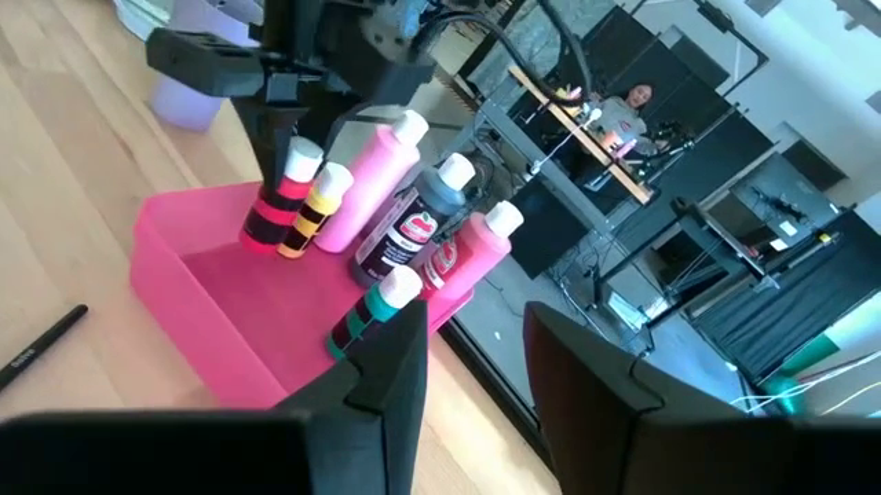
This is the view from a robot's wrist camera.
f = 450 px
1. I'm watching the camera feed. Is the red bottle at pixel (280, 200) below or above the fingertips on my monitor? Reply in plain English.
The red bottle at pixel (280, 200) appears above the fingertips in the camera image.
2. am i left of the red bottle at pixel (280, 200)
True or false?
false
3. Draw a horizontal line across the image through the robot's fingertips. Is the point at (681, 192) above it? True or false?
True.
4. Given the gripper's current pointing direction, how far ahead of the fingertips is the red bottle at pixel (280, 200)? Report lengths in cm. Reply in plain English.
Around 22.7 centimetres forward.
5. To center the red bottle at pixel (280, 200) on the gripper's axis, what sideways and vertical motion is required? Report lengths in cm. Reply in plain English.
The gripper should go 12.9 centimetres left and 3.0 centimetres down.
